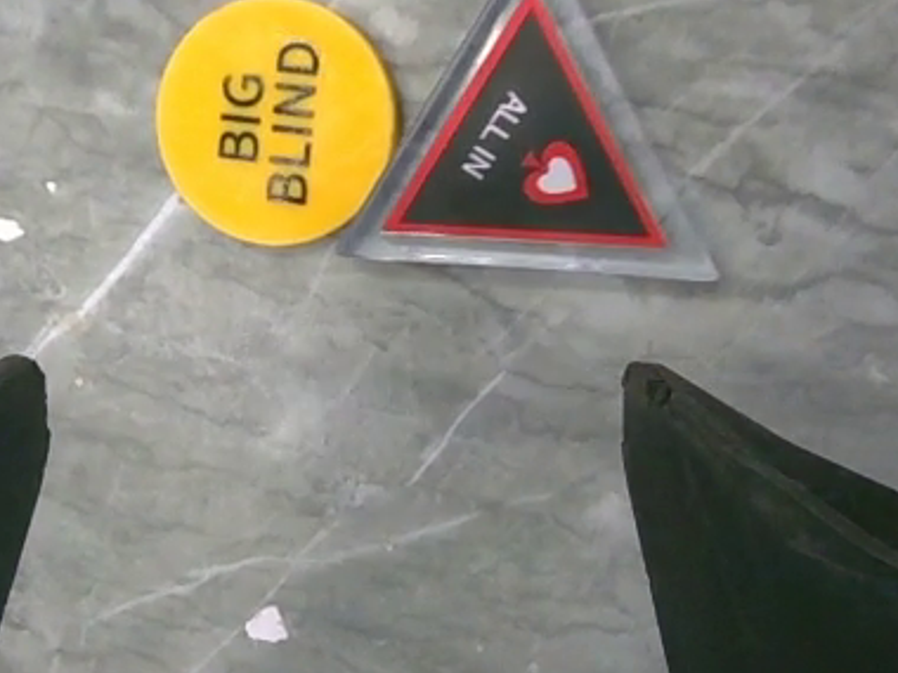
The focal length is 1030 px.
Input: Hey, how wide's the yellow disc? (in centimeters) No need to be exact. Spell it out.
Output: five centimetres
